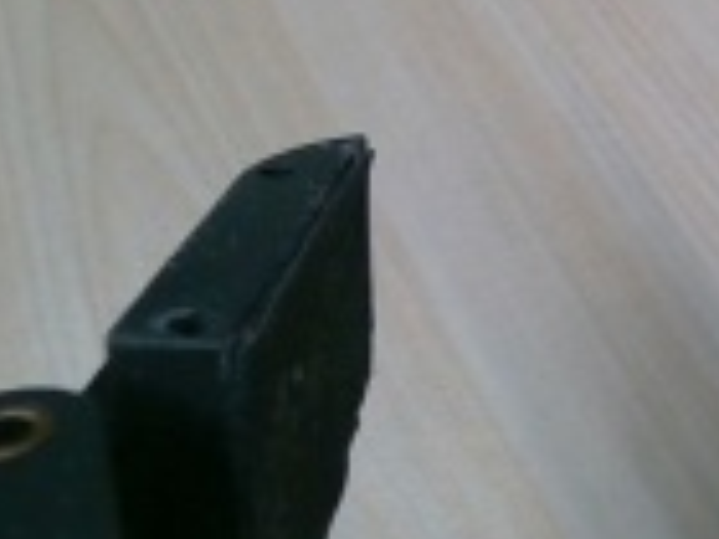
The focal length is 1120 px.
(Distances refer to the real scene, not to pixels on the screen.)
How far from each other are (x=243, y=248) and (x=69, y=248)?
0.432 feet

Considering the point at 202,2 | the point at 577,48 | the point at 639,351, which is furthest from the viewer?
the point at 202,2

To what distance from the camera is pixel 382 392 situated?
6.86 inches

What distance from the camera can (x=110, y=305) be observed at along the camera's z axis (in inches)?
7.82

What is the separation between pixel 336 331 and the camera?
89 millimetres

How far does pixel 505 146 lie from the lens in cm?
18.3

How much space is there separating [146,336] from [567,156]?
11.8cm

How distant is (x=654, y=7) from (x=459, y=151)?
0.138 ft

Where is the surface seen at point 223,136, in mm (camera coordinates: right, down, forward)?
(-24, -24, 206)

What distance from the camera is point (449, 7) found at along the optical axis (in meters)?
0.20

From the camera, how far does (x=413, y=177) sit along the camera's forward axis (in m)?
0.19

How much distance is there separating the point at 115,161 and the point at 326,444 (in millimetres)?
134

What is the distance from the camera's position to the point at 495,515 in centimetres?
16.0

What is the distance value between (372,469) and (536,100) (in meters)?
0.07

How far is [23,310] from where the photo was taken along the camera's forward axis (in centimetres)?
20.5

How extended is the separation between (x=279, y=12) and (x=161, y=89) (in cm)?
2.6

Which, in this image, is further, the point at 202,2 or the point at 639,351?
the point at 202,2

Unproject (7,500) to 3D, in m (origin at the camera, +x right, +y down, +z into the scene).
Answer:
(-0.019, 0.012, 0.067)

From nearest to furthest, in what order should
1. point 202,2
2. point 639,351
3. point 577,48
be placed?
point 639,351, point 577,48, point 202,2

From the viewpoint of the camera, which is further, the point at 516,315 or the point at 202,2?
the point at 202,2

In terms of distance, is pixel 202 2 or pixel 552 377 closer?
pixel 552 377

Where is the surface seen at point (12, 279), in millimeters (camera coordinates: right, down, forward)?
(-59, 1, 209)

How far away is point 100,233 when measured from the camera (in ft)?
0.68
